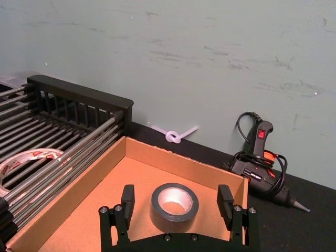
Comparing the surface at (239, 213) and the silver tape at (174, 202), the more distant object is the silver tape at (174, 202).
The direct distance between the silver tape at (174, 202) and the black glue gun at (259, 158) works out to 14.0 cm.
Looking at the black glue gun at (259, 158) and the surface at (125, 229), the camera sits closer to the surface at (125, 229).
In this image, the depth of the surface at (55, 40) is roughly 44.8 cm.
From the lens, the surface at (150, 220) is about 26.1 cm away.
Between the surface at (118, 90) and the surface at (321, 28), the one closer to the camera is the surface at (321, 28).
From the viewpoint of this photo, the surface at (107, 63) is 41.8 cm away.
